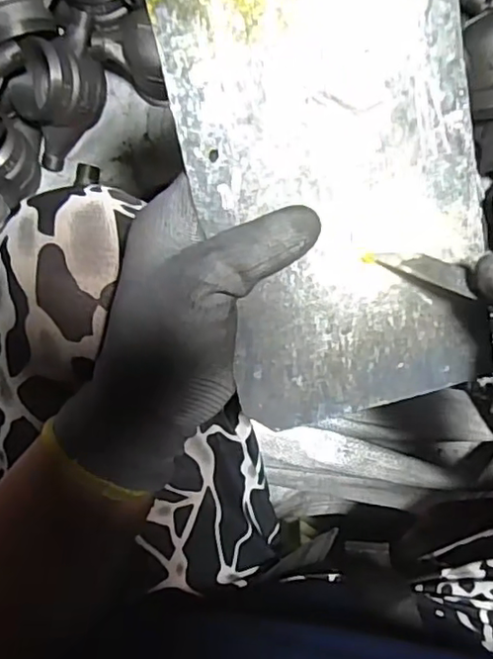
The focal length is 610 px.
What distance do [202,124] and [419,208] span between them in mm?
96

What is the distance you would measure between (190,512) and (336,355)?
4.80 inches

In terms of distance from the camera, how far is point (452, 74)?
10.16 inches

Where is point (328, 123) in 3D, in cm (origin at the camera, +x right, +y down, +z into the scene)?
(3.2, -8.0, 25.1)

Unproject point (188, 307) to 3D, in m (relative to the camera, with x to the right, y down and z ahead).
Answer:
(-0.021, -0.007, 0.223)

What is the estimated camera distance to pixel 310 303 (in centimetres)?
26.3

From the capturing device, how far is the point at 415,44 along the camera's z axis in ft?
0.83

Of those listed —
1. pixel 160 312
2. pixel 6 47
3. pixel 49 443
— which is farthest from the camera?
pixel 6 47

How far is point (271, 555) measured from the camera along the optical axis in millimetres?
396

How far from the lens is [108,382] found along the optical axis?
9.38 inches

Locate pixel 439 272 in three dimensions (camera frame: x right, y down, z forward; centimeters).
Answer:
(7.9, -2.2, 25.6)

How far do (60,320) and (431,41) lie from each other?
18.9cm

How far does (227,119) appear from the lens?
0.24 meters

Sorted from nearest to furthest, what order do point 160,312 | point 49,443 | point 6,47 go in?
1. point 160,312
2. point 49,443
3. point 6,47

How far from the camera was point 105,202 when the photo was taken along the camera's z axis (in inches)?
11.40

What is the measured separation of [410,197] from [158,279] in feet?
0.37

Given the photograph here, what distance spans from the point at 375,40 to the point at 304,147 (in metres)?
0.05

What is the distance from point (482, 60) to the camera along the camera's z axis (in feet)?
1.93

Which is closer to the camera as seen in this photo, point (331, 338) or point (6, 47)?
point (331, 338)

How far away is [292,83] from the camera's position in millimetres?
246

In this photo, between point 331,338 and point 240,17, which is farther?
point 331,338

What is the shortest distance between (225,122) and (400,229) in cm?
8.4
